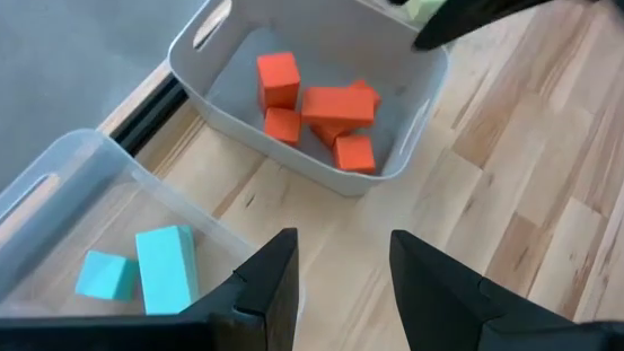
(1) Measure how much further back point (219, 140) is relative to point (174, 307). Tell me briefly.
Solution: Point (219, 140) sits deeper in the scene than point (174, 307), by 9.4 cm.
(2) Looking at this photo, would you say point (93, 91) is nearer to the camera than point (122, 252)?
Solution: no
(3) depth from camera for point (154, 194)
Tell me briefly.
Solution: The estimated depth of point (154, 194) from the camera is 31.6 cm.
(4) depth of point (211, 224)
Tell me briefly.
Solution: Relative to the camera, point (211, 224) sits at a depth of 31.1 cm.
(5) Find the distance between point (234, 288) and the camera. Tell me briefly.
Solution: The camera is separated from point (234, 288) by 7.0 cm.
